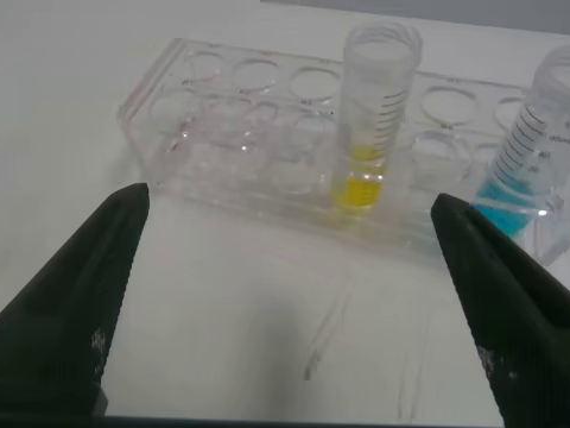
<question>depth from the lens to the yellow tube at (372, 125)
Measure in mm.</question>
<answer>~192 mm</answer>
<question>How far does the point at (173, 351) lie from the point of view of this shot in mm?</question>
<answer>~213 mm</answer>
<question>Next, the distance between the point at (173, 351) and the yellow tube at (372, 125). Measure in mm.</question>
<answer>~162 mm</answer>
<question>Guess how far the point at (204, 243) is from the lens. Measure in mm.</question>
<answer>~251 mm</answer>
